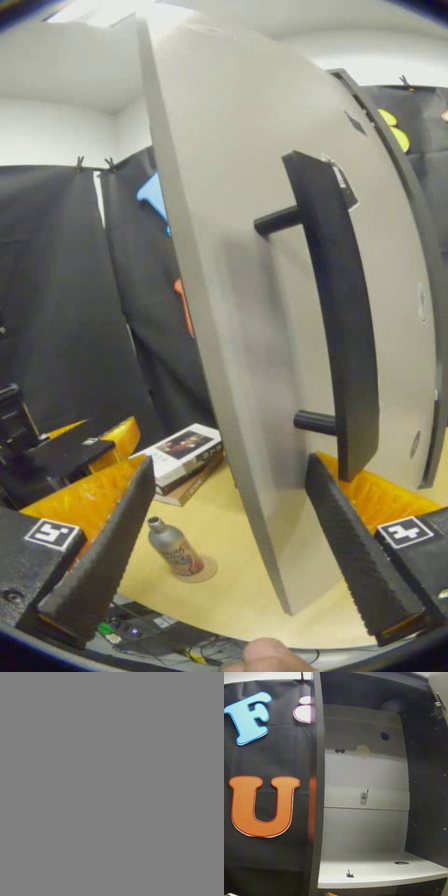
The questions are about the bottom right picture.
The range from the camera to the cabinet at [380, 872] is 364 mm.
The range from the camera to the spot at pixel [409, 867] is 406 mm.
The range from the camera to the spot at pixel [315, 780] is 325 mm.
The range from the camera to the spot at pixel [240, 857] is 637 mm.
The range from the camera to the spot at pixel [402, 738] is 686 mm.
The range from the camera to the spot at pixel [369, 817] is 594 mm.
